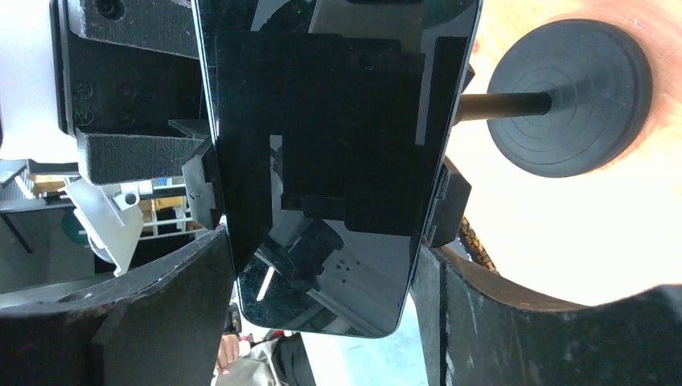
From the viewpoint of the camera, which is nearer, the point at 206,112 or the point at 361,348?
the point at 206,112

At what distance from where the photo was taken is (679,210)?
0.684ft

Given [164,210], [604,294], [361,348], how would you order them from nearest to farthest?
[604,294], [361,348], [164,210]

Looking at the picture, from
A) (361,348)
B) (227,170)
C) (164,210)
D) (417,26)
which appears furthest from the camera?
(164,210)

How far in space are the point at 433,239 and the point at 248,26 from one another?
0.084 m

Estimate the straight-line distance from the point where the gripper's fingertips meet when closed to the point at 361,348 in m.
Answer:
0.499

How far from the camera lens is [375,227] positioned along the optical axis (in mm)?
111

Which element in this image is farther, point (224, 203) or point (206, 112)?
point (206, 112)

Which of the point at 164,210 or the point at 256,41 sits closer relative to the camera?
the point at 256,41

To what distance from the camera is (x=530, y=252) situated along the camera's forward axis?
29.5 centimetres

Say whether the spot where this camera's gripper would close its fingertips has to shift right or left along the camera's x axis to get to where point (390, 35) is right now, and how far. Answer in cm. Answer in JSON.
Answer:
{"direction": "right", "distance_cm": 1.9}

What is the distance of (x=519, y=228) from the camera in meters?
0.302

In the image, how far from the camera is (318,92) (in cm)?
9.5

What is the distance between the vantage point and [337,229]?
0.112 metres

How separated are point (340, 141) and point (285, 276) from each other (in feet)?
0.170

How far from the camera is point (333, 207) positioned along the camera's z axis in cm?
10.9

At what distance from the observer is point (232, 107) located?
0.098 m

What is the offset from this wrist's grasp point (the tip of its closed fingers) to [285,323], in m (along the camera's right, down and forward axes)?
(-0.013, 0.032, -0.020)

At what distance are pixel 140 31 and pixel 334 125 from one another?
0.080m

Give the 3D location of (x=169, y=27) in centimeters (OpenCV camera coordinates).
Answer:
(-6.1, -5.9, 12.4)

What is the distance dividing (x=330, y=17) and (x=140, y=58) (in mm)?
88

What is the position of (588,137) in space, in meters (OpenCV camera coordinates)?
(0.173, -0.037, 0.236)

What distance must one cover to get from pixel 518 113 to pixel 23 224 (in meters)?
4.645

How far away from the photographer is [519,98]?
0.758 ft

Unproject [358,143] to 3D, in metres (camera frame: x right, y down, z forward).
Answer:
(0.006, -0.014, 0.101)

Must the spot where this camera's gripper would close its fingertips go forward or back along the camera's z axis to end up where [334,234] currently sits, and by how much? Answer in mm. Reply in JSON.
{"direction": "back", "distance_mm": 37}

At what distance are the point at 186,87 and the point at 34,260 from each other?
4451 mm
